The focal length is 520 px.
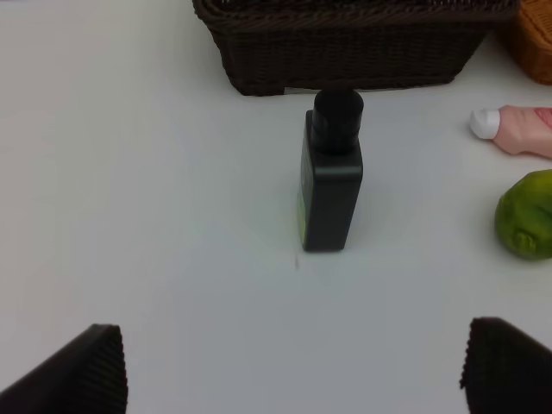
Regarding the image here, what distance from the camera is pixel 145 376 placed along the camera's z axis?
357mm

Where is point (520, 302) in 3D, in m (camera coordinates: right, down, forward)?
(0.182, 0.070, 0.401)

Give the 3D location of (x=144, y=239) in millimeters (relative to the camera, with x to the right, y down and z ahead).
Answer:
(-109, 23, 419)

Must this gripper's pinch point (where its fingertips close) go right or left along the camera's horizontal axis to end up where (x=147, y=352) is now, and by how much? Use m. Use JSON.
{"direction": "left", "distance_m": 0.096}

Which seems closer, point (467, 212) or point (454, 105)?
point (467, 212)

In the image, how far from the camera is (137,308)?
385mm

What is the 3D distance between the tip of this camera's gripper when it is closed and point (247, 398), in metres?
0.248

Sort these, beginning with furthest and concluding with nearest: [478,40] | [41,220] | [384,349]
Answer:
[478,40]
[41,220]
[384,349]

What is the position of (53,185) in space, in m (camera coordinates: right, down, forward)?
(-0.192, -0.021, 0.446)

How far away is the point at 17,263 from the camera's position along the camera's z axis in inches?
15.82

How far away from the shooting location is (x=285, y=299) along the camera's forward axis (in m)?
0.394

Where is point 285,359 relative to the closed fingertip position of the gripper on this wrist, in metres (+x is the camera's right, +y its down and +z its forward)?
(0.000, 0.074, 0.244)

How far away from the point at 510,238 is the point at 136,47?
1.339ft

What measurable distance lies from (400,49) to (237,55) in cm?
14.8

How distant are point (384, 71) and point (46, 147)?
1.050 ft

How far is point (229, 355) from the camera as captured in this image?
368mm

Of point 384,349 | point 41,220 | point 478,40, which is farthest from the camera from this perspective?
point 478,40

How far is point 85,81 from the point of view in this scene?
0.521m

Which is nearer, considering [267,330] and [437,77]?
[267,330]

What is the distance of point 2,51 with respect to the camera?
541mm

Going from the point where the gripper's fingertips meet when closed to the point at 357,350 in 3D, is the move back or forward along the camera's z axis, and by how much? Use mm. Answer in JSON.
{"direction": "forward", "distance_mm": 250}

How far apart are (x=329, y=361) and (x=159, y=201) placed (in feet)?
0.631

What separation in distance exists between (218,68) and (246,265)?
0.234 metres

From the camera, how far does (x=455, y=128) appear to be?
1.660 ft

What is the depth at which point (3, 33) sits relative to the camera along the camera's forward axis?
0.558 metres

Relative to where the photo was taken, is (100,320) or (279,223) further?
(279,223)

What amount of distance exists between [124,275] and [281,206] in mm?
138
